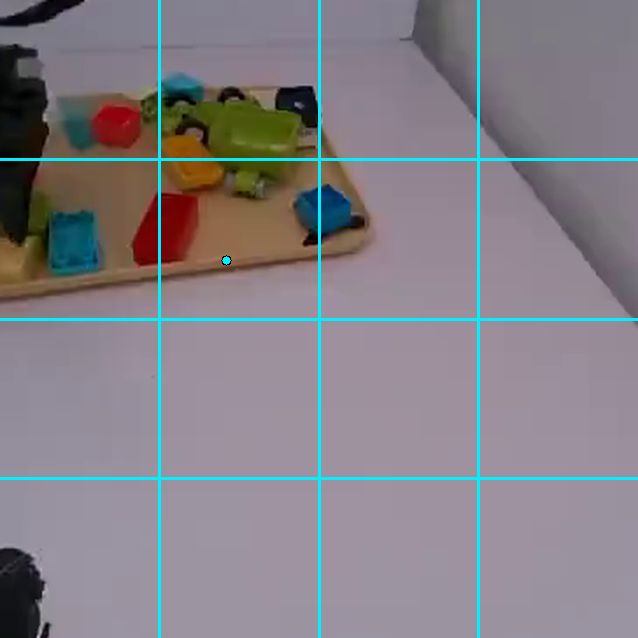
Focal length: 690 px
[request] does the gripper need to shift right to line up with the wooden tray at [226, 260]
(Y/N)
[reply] N.
